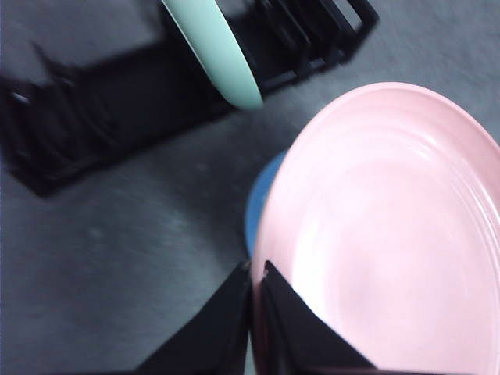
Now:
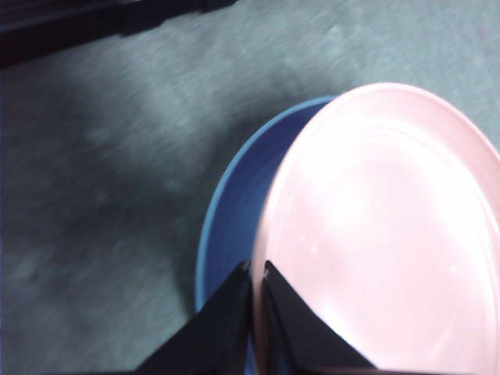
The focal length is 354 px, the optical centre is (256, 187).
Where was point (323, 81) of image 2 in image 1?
hidden
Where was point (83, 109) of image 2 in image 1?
[195, 156]
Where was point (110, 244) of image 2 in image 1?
[209, 215]
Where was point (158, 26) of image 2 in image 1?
[227, 114]
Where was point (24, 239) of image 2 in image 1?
[175, 211]
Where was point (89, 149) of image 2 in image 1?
[199, 173]
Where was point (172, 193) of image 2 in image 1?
[235, 192]
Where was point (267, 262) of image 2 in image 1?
on the gripper
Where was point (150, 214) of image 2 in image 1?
[225, 201]
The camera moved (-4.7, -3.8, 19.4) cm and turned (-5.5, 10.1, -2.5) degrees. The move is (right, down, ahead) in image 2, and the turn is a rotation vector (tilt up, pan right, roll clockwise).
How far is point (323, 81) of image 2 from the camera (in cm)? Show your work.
Match in image 1: hidden, so can't triangulate
Depth by eye ~ 23.7 cm
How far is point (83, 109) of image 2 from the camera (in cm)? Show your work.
Match in image 1: (195, 156)
Lens distortion: small
With the camera's turn undone = (195, 156) rotated by (5.5, -10.1, 2.5) degrees = (129, 115)
Shift in x = 129 - 83 = 46 px
Pixels from centre = 129 - 256 = -127 px
Depth = (focal length * move right - pixels from centre * move ahead) / shift = (354 * (-4.7) - (-127) * 19.4) / 46 = (-1663.8 - (-2463.8)) / 46 = 800 / 46 = 17.4 cm
